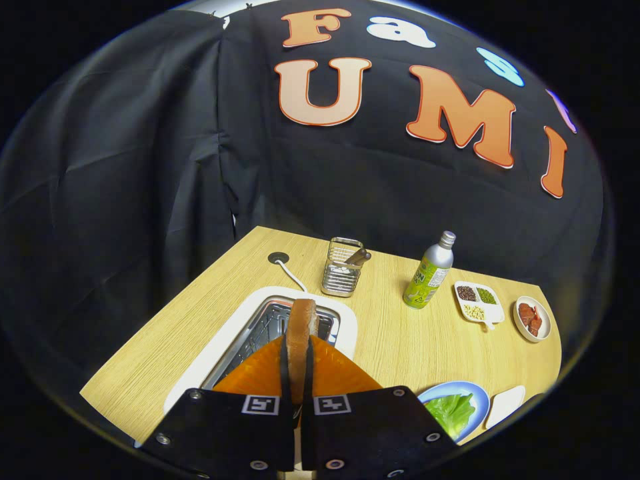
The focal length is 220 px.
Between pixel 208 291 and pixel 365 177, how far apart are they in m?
0.575

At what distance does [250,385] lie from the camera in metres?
0.073

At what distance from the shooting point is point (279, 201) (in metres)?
0.852

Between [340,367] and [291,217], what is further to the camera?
[291,217]

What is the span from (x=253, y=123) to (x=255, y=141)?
0.087 metres

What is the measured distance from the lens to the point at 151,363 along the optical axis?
0.701ft

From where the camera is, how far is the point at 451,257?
0.375 metres

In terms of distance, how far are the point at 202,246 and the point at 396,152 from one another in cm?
81.5

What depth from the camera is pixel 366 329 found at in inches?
14.72

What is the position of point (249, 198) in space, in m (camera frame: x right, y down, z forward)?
(-0.296, -0.205, 0.877)

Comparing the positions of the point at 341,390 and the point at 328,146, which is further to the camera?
the point at 328,146

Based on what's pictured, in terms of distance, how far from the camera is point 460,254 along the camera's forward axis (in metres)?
0.643

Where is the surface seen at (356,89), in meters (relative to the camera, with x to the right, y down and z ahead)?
(0.126, -0.523, 0.500)

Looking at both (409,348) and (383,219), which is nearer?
(409,348)

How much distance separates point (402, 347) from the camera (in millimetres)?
336

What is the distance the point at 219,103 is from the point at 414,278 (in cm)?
92.1

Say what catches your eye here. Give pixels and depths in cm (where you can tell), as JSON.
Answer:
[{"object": "blue plate", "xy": [482, 400]}, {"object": "toaster", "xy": [272, 327], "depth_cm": 19.9}]

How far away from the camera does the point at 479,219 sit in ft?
1.865
